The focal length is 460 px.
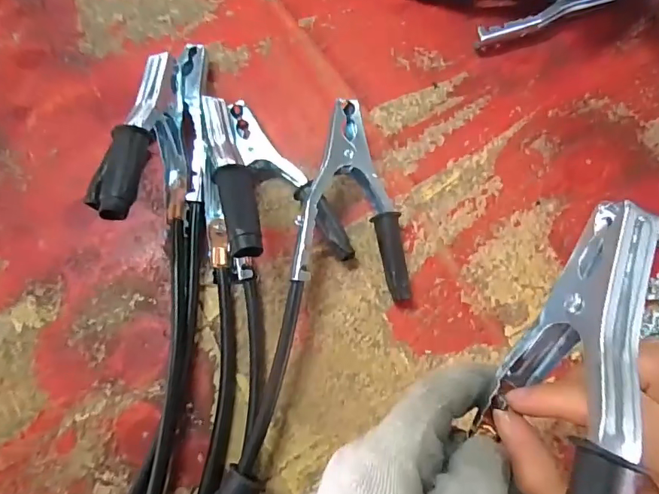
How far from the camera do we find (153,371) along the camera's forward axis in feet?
1.058

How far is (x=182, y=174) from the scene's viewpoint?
0.350 m

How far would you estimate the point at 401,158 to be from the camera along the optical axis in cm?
35.7

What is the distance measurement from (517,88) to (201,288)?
297mm

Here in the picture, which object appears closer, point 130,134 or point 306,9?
point 130,134

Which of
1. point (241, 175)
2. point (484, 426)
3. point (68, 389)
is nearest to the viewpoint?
point (484, 426)

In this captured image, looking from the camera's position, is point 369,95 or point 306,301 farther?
point 369,95

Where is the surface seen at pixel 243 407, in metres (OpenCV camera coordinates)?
(-0.055, 0.103, 0.312)

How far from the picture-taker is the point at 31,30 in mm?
416

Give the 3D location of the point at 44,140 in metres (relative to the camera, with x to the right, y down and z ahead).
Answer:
(-0.229, -0.087, 0.379)

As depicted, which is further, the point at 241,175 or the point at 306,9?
the point at 306,9

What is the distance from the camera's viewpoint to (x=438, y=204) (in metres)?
0.344

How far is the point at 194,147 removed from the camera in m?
0.351

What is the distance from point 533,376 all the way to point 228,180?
19.7 cm

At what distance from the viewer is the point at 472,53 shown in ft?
1.249

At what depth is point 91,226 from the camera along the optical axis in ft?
1.166

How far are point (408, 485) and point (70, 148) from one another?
1.141 ft

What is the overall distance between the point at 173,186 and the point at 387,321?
187mm

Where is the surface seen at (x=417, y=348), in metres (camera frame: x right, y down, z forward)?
(0.060, 0.067, 0.316)

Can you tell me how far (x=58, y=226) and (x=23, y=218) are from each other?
0.029 m

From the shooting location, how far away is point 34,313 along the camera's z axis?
1.113ft

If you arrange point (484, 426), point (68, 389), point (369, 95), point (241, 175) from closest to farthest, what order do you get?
point (484, 426) → point (241, 175) → point (68, 389) → point (369, 95)

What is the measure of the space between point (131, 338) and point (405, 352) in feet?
0.618
